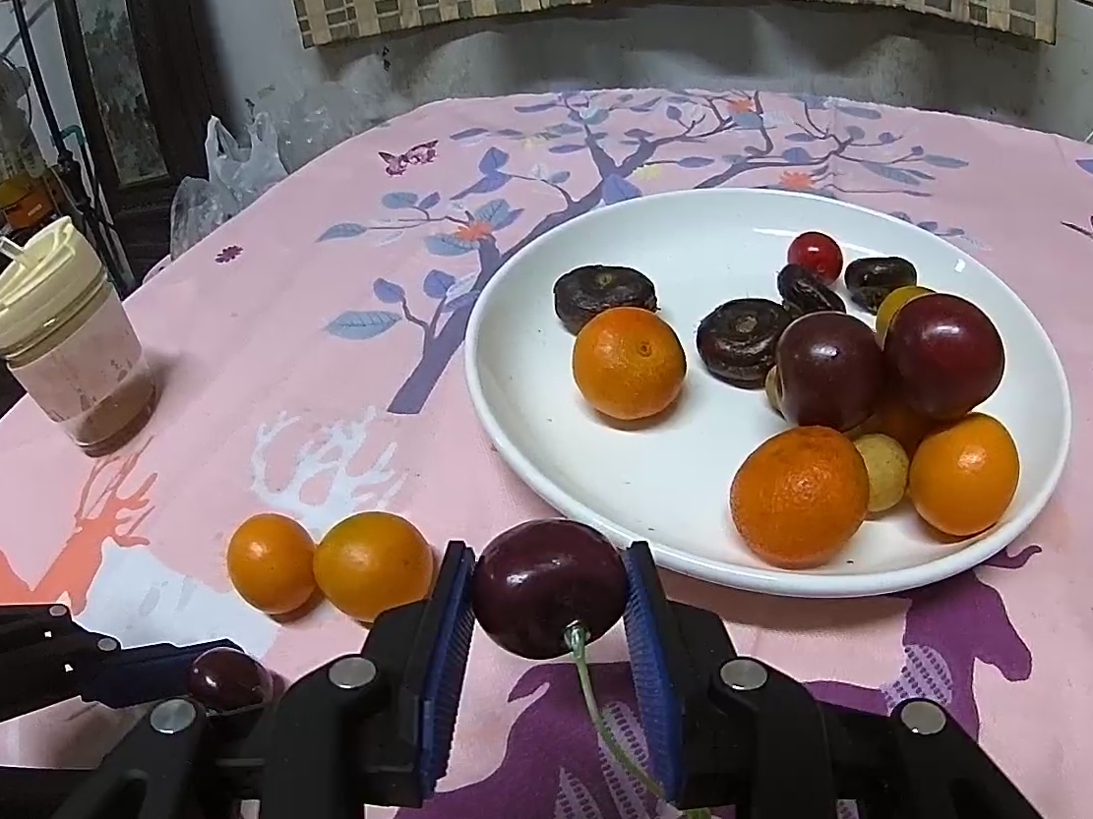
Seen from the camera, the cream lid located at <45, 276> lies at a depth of 21.8 cm.
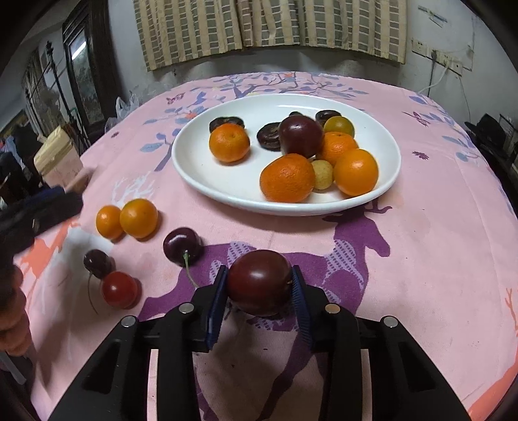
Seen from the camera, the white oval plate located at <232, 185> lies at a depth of 18.2 cm.
